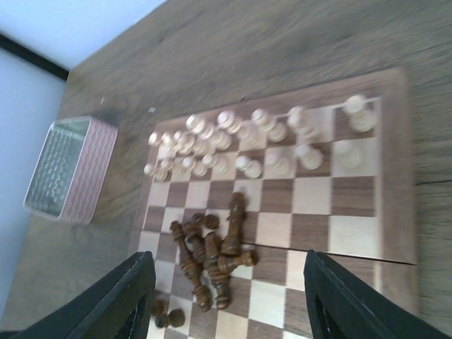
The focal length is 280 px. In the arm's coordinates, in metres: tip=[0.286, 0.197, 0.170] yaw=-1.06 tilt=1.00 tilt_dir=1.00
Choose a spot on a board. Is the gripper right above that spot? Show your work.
Board: at (352, 215)
Spot straight below the gripper: (348, 277)
Offset right in the picture ≈ 0.015 m
Offset up in the picture ≈ 0.042 m
Picture right, in the arm's axes = (cos(yaw), sin(yaw)) = (cos(-1.06), sin(-1.06)) = (0.489, -0.872)
Picture up, in the arm's axes = (-sin(yaw), cos(yaw)) = (0.872, 0.489)
Move = offset right × picture right + offset up × picture up = 0.015 × (0.489, -0.872) + 0.042 × (0.872, 0.489) = (0.044, 0.007) m
New position = tip + move = (0.286, 0.197) + (0.044, 0.007) = (0.330, 0.204) m
Length of the move = √(0.044² + 0.007²) = 0.045 m
Lined up (within 0.02 m)? 0.045 ≥ 0.02, so no
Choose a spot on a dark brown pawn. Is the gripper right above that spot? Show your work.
Dark brown pawn: at (174, 319)
Spot straight below the gripper: (348, 277)
Offset right in the picture ≈ -0.147 m
Offset up in the picture ≈ -0.036 m
Picture right, in the arm's axes = (cos(yaw), sin(yaw)) = (cos(-1.06), sin(-1.06)) = (0.489, -0.872)
Picture up, in the arm's axes = (-sin(yaw), cos(yaw)) = (0.872, 0.489)
Move = offset right × picture right + offset up × picture up = -0.147 × (0.489, -0.872) + (-0.036) × (0.872, 0.489) = (-0.103, 0.111) m
New position = tip + move = (0.286, 0.197) + (-0.103, 0.111) = (0.183, 0.308) m
Length of the move = √((-0.103)² + 0.111²) = 0.151 m
Lined up (within 0.02 m)? 0.151 ≥ 0.02, so no
